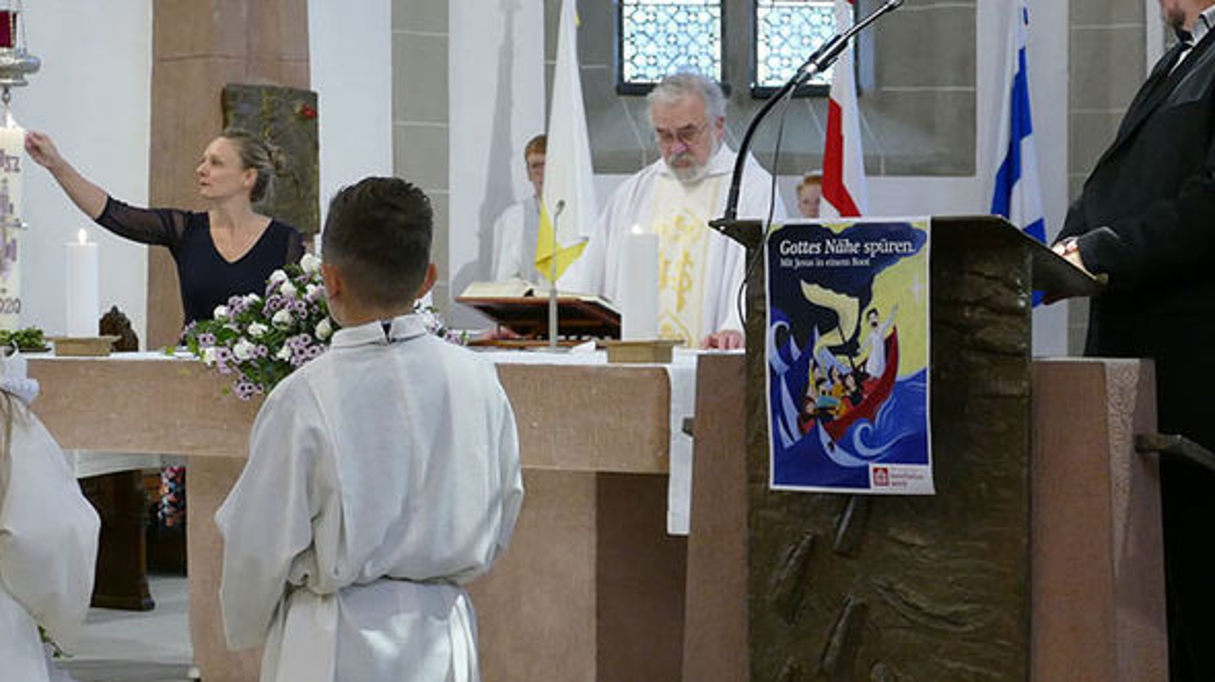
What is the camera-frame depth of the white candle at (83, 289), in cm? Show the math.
Edge pixels: (83, 227), (82, 337)
True span parallel to the image plane ≈ 28.4 cm
Span in the image = √((83 - 82)² + (337 - 227)²) = 110 px
Focal length ≈ 2600 px
Depth = focal length · true span / span in the image = 2600 · 28.4 / 110 = 671.3 cm
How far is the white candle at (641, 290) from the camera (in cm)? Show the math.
Edge pixels: (637, 227), (639, 341)
True span parallel to the image plane ≈ 26.8 cm
Span in the image = √((639 - 637)² + (341 - 227)²) = 114 px
Depth = focal length · true span / span in the image = 2600 · 26.8 / 114 = 611.2 cm
